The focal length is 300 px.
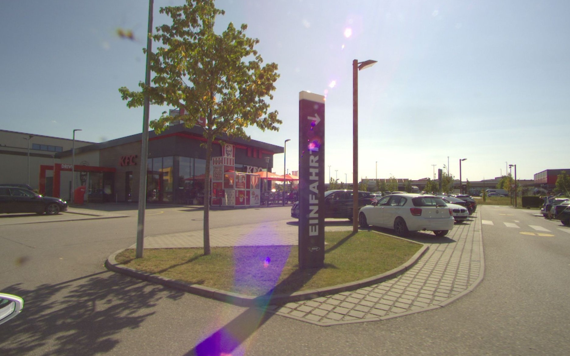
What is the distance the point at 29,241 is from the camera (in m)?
8.17

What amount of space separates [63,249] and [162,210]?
12816 mm

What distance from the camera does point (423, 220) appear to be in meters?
9.44

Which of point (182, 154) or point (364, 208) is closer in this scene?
point (364, 208)

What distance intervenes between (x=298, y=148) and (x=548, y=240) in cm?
1045

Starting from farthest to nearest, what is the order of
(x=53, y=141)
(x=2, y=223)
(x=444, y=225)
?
(x=53, y=141) → (x=2, y=223) → (x=444, y=225)

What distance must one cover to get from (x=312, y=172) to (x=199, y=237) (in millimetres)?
5606

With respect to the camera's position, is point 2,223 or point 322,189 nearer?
point 322,189

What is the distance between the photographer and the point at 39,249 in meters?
7.23

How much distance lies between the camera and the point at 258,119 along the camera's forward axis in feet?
19.4

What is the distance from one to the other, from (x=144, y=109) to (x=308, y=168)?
3.52m

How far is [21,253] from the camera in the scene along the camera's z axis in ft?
22.2

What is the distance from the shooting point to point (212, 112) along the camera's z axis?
251 inches

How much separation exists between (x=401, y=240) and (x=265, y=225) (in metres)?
6.20

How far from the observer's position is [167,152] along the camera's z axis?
2638cm

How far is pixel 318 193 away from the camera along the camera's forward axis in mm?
5358

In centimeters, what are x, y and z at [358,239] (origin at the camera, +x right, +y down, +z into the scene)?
(224, 178, 900)

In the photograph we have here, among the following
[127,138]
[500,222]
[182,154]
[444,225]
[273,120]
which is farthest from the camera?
[127,138]

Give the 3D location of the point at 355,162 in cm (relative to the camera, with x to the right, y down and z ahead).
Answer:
(247, -52, 1043)

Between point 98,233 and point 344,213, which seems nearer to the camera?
point 98,233

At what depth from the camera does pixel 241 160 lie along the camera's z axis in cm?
3262

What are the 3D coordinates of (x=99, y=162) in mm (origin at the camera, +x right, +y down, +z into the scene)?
(-20497, -1677, 33132)

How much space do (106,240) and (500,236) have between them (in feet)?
42.8
